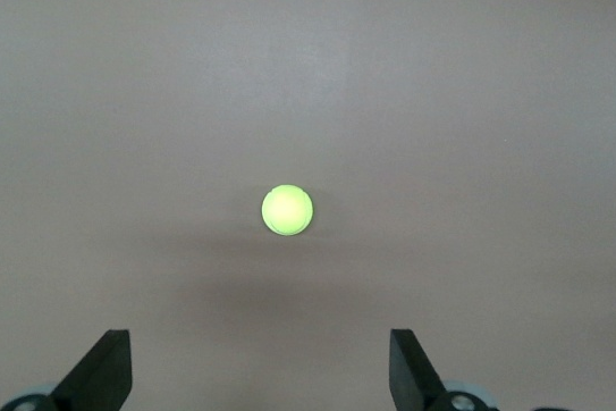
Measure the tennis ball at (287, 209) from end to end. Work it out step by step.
True size ≈ 6.4 cm
Endpoints: (287, 185), (287, 235)
Apparent size = 235 - 185 = 50 px
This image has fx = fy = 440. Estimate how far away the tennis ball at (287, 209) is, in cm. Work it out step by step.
Distance from the camera = focal length · true size / apparent size = 440 · 6.4 / 50 = 56.3 cm
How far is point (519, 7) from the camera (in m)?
0.58
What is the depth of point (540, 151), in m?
0.59
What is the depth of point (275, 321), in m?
0.62
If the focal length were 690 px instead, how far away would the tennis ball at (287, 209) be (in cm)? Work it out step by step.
Distance from the camera = focal length · true size / apparent size = 690 · 6.4 / 50 = 88.3 cm
